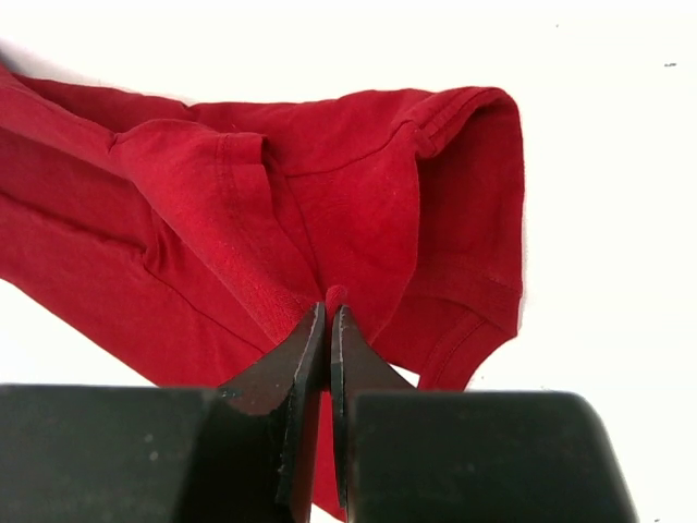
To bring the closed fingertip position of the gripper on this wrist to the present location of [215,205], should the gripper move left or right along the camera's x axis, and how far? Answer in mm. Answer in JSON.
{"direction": "left", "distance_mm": 67}

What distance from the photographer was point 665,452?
20.2 cm

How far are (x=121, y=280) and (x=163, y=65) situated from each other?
0.190 meters

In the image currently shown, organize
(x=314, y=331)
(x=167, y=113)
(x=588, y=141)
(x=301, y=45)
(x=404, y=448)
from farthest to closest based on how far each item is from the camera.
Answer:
(x=167, y=113), (x=301, y=45), (x=588, y=141), (x=314, y=331), (x=404, y=448)

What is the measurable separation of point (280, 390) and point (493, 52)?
0.688 feet

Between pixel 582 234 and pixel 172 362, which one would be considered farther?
pixel 172 362

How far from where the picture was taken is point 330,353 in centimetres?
9.9

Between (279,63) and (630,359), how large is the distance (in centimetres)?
26.5

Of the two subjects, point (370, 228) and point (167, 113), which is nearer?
point (370, 228)

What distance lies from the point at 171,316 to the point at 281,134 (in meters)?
0.189

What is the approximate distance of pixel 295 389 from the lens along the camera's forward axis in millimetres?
77

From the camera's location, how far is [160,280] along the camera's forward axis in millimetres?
357

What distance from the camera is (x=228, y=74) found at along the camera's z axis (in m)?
0.302

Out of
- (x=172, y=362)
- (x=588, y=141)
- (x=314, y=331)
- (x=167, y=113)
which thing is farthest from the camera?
(x=172, y=362)

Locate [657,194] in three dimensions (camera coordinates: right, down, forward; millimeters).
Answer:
(139, -33, 190)

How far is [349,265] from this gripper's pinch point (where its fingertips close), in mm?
90

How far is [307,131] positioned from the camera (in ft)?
0.860

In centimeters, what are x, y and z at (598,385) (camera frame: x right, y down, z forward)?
(12.5, 5.9, 21.2)

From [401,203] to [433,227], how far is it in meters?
0.027

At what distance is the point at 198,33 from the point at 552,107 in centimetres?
25.2

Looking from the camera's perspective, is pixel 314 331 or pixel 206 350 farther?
pixel 206 350

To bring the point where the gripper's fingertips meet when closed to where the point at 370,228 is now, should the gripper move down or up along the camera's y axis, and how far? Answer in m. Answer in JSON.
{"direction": "up", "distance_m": 0.038}

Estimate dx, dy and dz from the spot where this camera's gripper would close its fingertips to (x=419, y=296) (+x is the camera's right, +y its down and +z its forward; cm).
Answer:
(4.7, 0.0, 9.8)

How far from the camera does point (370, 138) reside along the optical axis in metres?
0.241

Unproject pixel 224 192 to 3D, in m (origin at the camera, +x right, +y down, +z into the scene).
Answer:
(-0.069, -0.042, 0.239)

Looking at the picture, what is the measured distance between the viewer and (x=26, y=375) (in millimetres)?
530

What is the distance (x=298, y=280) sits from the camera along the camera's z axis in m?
0.222
